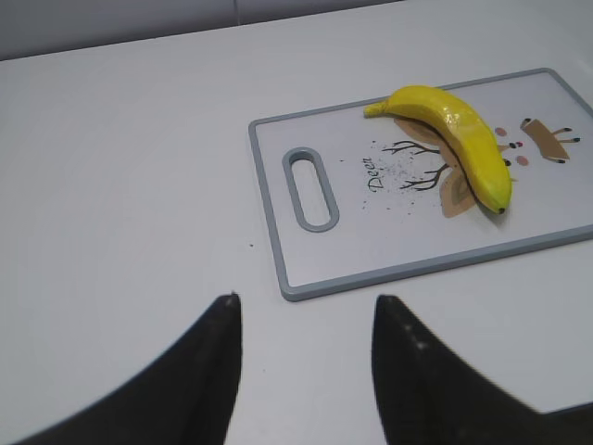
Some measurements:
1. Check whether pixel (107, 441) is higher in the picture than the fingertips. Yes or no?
No.
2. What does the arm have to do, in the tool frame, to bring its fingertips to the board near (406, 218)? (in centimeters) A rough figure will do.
right: 9, then down: 8, then forward: 29
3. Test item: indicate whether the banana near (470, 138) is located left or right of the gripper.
right
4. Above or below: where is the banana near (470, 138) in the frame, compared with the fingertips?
Above.
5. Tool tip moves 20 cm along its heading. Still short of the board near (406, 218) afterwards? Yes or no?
Yes.
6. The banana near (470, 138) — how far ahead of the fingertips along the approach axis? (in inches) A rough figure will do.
13
